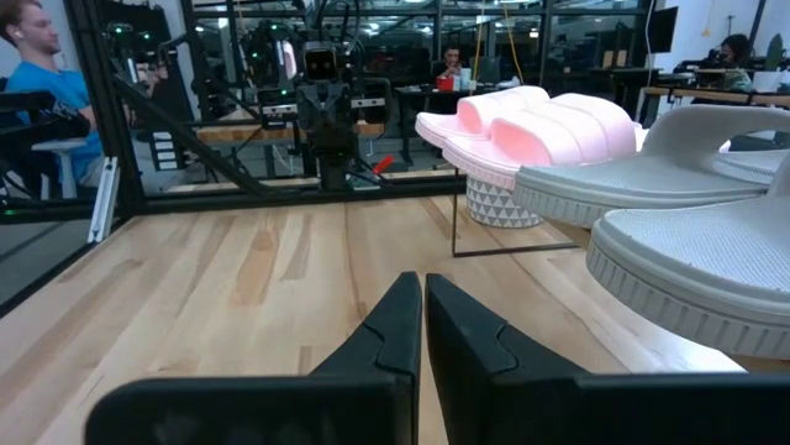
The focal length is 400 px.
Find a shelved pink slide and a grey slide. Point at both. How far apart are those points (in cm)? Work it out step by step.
Shelved pink slide: at (467, 124), depth ≈ 40.4 cm
Grey slide: at (679, 173), depth ≈ 26.5 cm
Offset in the image plane ≈ 13.3 cm
Depth offset = 40.4 − 26.5 = 13.9 cm
Distance = √(offset in the image plane² + depth offset²) = √(13.3² + 13.9²) = 19.2 cm
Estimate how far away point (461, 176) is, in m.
0.836
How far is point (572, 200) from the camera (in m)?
0.210
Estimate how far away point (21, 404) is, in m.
0.319
